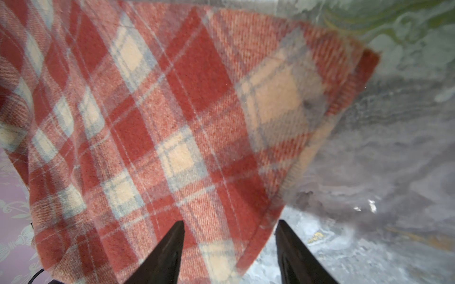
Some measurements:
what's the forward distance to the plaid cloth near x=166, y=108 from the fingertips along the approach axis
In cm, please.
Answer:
6.0 cm ahead.
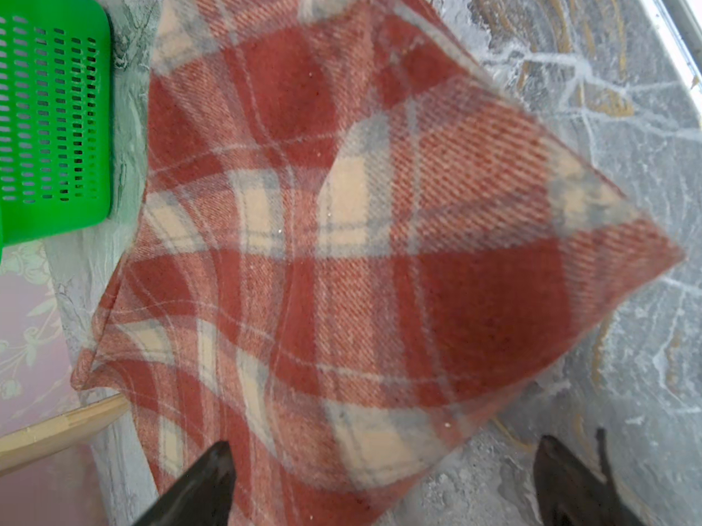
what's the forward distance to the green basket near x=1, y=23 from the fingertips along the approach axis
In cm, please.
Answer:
25.0 cm ahead.
